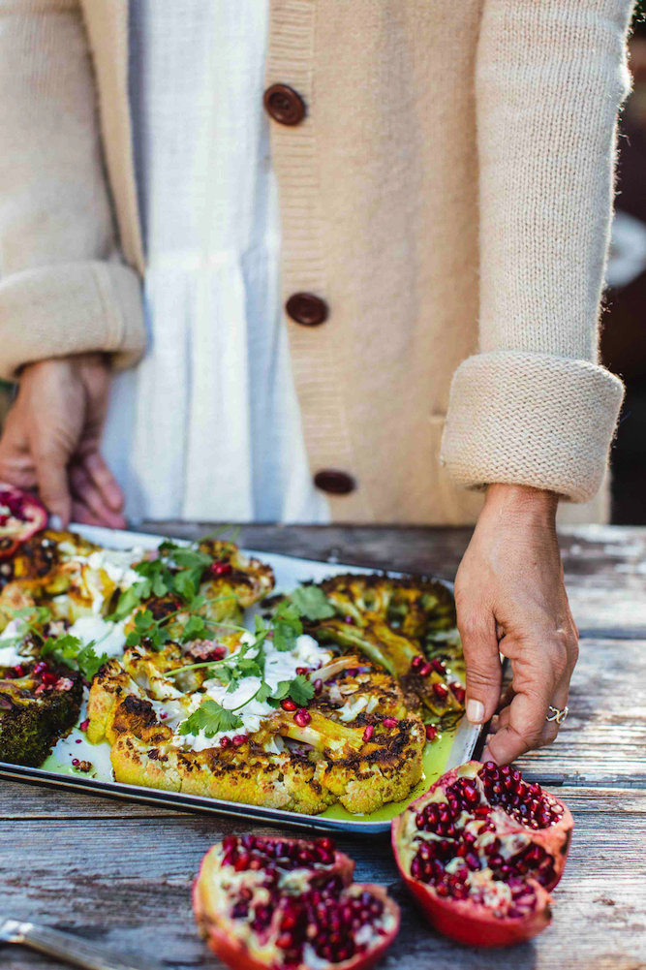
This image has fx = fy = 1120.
**Question:** Please compute the straight-line distance between the charred cauliflower floret located at (270, 756) and the cut pomegranate located at (483, 853). [cm] Tell me briefly.
**Answer:** Around 12.3 centimetres, point to point.

**Question:** From where this photo was taken, how far away is the cut pomegranate located at (483, 853)? [cm] Tell me briefly.
**Answer:** About 54.6 centimetres.

**Question:** Compute the depth of the spot at pixel (519, 399) in camera coordinates. [cm] Tell me briefly.
**Answer:** 64.9 centimetres.

**Question:** Please estimate how far the knit sleeve cuff located at (532, 422) lies from the spot at pixel (80, 15). [cm] Tell me briefly.
**Answer:** Best guess: 51.6 centimetres.

**Question:** Estimate depth: the charred cauliflower floret located at (270, 756). [cm] Answer in a sentence.
**Answer:** It's about 59.9 centimetres away.

